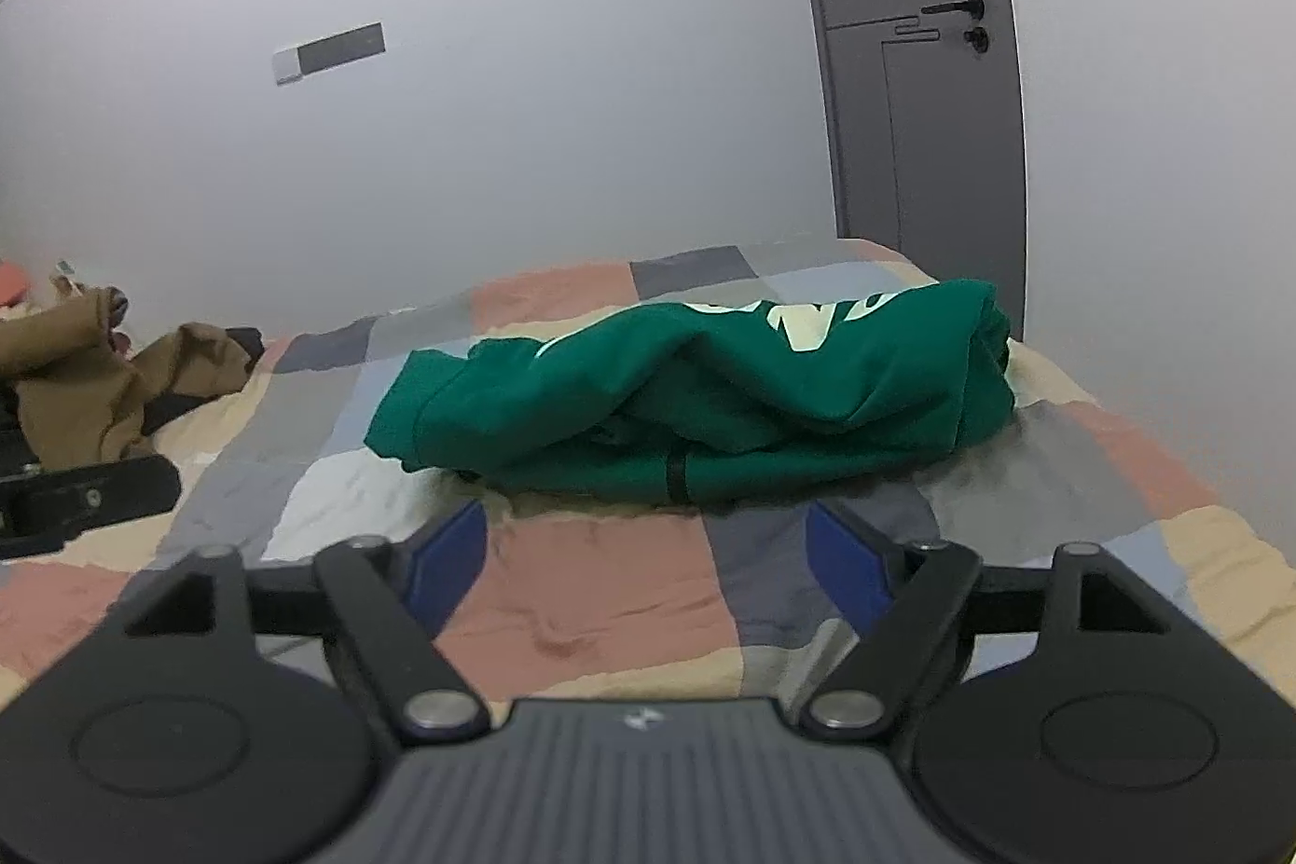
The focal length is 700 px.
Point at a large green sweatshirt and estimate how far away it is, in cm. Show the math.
Location: (669, 401)
Endpoints: (681, 304), (696, 502)
Span in the image = √((696 − 681)² + (502 − 304)²) = 199 px
Real span ≈ 13.3 cm
Distance from the camera = focal length × real span / span in the image = 700 × 13.3 / 199 = 46.8 cm
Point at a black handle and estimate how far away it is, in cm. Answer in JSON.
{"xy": [970, 6], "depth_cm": 115.6}
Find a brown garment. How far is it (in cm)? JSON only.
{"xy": [78, 392], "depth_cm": 68.0}
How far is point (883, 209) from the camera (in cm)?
183.2
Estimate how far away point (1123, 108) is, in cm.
86.2
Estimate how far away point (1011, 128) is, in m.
1.178
